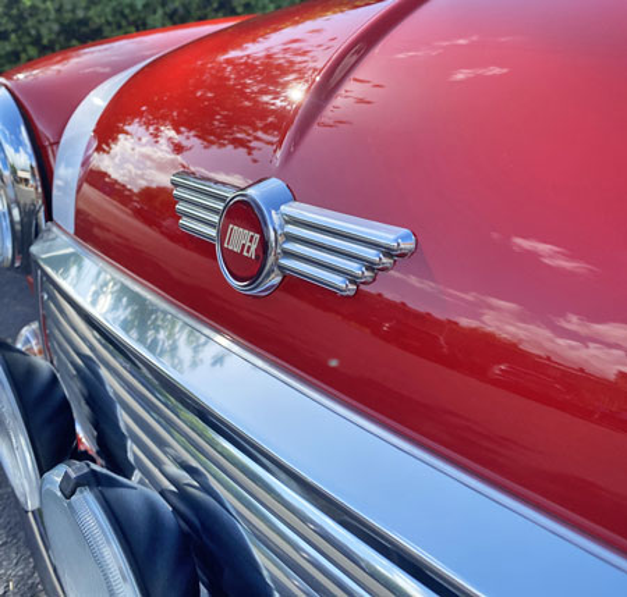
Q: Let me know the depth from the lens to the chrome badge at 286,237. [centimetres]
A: ~53.3 cm.
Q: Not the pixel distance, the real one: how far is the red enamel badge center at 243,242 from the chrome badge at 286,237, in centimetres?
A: ~2.7 cm.
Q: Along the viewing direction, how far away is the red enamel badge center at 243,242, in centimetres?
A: ~54.9 cm.
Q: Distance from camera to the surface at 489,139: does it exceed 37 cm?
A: Yes.
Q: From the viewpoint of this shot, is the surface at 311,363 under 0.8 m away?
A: Yes.
